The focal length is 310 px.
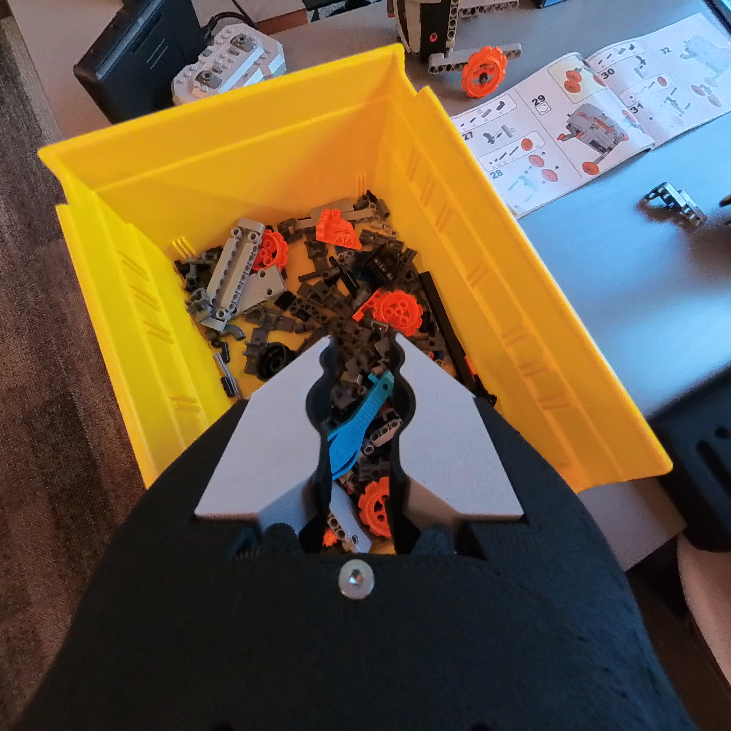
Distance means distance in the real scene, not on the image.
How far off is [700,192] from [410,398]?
0.424 metres

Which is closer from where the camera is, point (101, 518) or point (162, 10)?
point (162, 10)

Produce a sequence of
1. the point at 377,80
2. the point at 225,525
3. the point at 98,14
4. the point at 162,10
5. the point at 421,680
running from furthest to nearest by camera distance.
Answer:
the point at 98,14, the point at 162,10, the point at 377,80, the point at 225,525, the point at 421,680

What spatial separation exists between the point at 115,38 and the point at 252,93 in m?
0.159

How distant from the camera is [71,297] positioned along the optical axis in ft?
3.172

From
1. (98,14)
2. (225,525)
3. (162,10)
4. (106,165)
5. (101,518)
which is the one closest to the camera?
(225,525)

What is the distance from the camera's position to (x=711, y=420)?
0.236 metres

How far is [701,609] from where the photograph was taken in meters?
0.258

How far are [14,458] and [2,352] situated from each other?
1.061 feet

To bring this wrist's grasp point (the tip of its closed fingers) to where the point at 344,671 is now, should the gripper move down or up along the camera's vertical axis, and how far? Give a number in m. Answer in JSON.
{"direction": "down", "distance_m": 0.055}

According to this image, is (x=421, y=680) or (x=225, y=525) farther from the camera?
(x=225, y=525)

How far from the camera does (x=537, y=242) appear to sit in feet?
0.933

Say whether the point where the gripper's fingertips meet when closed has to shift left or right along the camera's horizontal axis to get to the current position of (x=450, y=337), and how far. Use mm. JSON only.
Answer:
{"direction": "right", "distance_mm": 68}

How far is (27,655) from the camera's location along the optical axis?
766 mm

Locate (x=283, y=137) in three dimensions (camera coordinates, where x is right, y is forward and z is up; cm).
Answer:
(-5.4, 20.3, 15.1)

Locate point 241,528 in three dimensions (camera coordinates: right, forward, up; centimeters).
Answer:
(-2.5, 6.2, -3.3)

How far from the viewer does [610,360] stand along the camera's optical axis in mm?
263

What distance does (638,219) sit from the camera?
11.63 inches

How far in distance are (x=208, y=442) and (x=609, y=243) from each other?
14.41 inches

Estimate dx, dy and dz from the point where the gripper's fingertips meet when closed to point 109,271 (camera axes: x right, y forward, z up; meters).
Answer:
(-0.135, 0.009, 0.035)

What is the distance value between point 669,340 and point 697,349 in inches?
0.99

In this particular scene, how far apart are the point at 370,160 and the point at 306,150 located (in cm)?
5.7

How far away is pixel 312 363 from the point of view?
11.1cm

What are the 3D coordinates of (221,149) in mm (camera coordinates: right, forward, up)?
(-90, 193, 136)

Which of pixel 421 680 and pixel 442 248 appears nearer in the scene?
pixel 421 680

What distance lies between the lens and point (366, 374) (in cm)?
23.1

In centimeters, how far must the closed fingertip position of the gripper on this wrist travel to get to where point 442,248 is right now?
11.5
